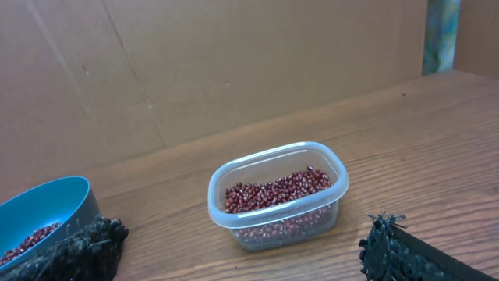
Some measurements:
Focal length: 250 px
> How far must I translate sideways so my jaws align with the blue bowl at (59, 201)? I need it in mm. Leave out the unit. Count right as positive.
-284
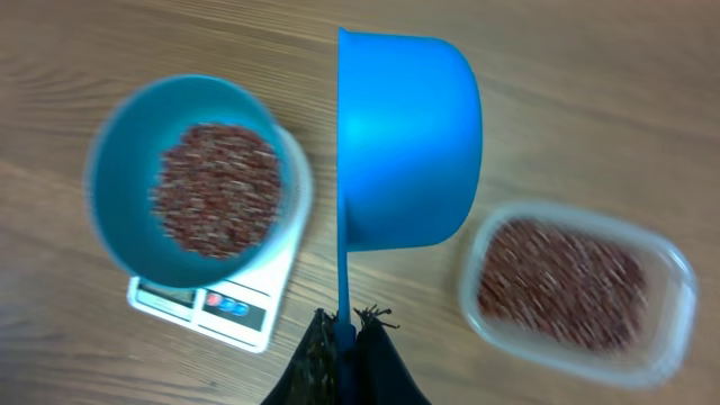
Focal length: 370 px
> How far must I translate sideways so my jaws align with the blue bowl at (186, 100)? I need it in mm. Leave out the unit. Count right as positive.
-149
